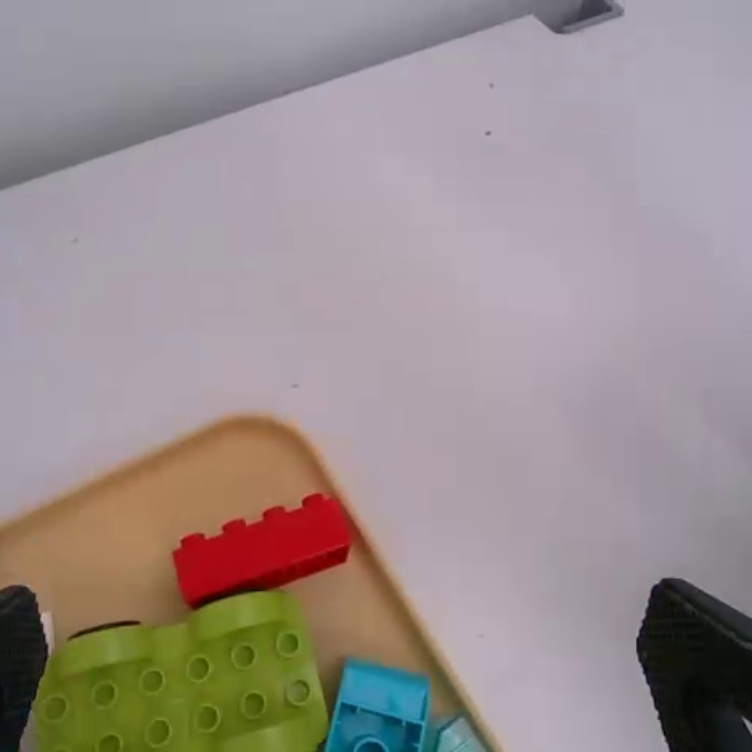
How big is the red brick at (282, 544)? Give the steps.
True size: about 6.6 cm
Endpoints: (177, 579), (350, 522)
Apparent size = sqrt((350 - 177)^2 + (579 - 522)^2) = 182 px
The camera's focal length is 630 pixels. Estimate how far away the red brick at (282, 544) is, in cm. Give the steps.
Depth = focal length * true size / apparent size = 630 * 6.6 / 182 = 22.8 cm
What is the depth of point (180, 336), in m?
0.31
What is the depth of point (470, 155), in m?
0.38
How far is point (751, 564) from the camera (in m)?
0.27
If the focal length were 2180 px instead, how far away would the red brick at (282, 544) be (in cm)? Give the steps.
Depth = focal length * true size / apparent size = 2180 * 6.6 / 182 = 79.1 cm
